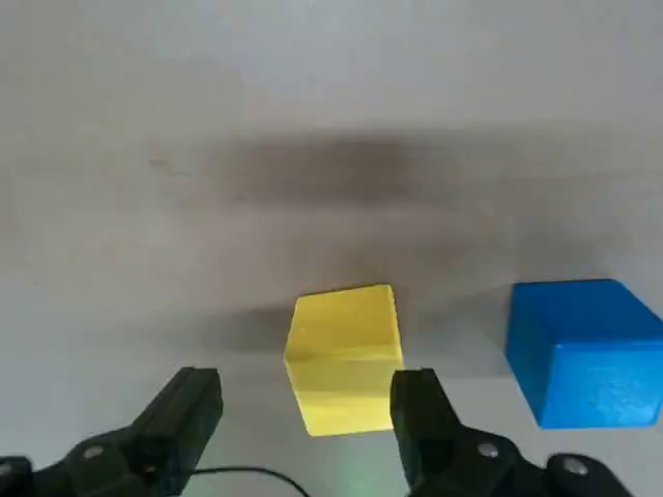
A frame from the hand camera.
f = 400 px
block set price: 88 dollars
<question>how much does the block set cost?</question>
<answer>the block set costs 88 dollars.</answer>
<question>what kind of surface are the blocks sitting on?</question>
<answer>they're on a plain, pale greyish surface with some soft shadows on it.</answer>
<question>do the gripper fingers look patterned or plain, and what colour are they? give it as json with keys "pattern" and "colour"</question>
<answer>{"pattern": "plain", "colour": "black"}</answer>
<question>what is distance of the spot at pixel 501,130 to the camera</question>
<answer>It's 17 cm away.</answer>
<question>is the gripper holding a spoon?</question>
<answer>no, it isn't</answer>
